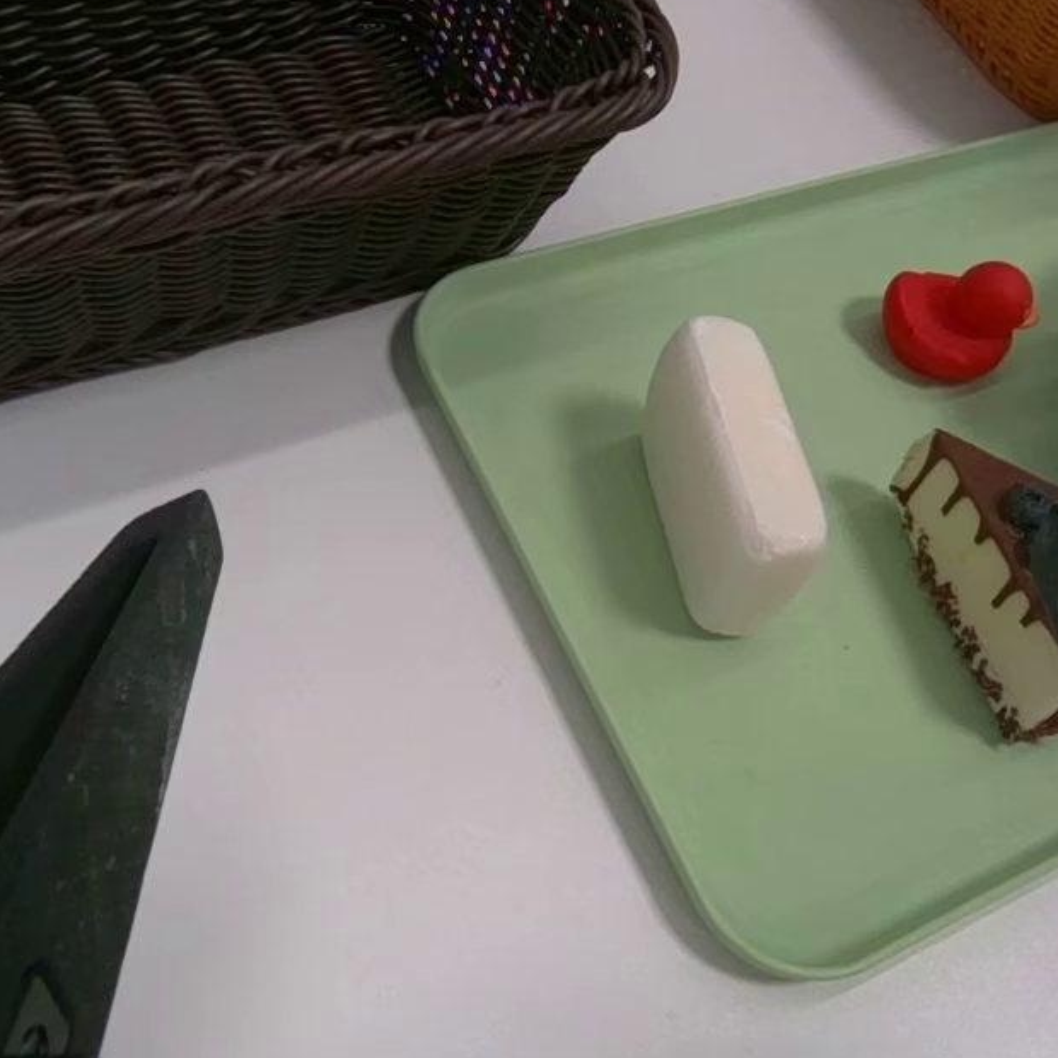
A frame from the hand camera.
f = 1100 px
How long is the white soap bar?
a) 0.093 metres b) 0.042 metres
a
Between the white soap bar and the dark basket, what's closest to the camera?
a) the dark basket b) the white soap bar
b
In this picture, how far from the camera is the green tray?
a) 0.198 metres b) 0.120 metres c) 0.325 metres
c
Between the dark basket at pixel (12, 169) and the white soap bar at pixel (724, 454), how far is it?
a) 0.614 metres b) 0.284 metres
b
